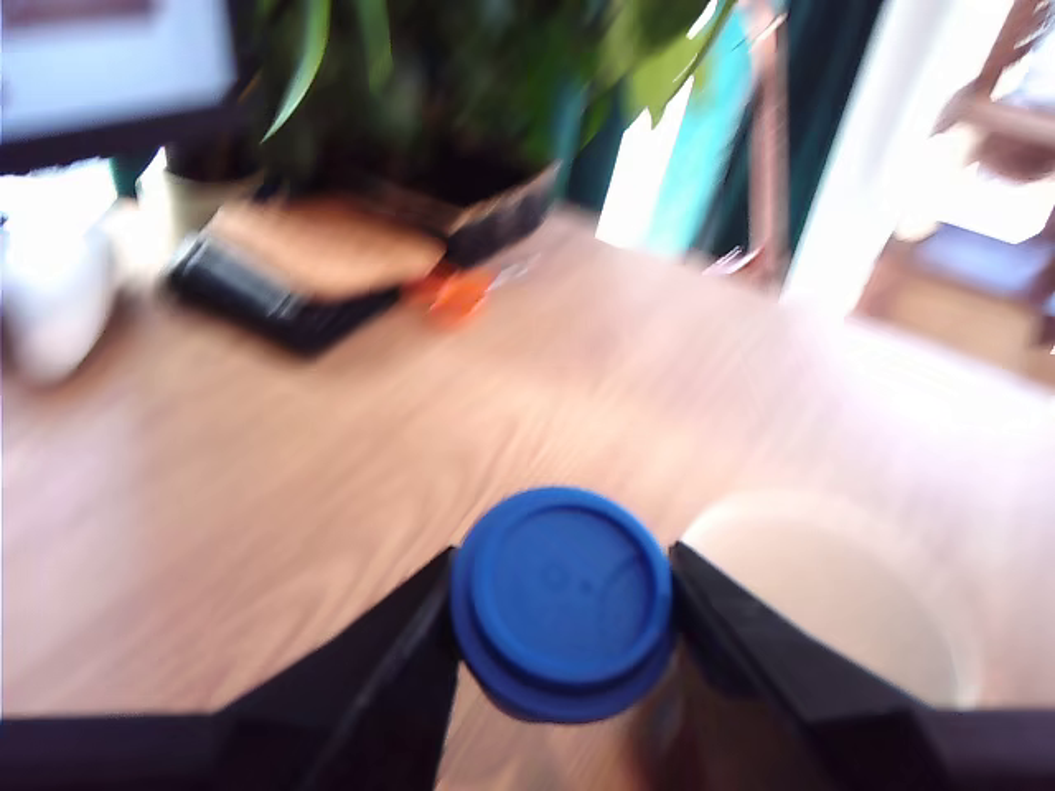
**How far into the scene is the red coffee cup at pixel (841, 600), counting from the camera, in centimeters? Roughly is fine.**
About 24 cm.

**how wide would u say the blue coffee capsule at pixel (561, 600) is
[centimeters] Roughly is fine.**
Somewhere near 3 cm.

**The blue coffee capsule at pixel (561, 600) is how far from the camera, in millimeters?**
The depth is 106 mm.

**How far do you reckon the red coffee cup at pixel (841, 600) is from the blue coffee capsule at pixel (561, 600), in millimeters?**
Around 174 mm.

